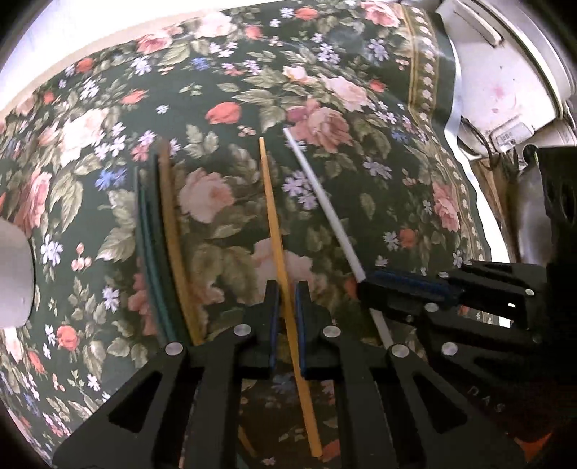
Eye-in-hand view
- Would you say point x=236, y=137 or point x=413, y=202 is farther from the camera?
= point x=413, y=202
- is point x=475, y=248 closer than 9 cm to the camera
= nope
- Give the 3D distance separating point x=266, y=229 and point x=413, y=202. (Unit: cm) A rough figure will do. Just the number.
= 13
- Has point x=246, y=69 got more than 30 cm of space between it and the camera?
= nope
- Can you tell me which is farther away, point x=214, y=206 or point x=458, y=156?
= point x=458, y=156
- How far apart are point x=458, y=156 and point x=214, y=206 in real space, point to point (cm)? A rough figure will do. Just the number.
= 32
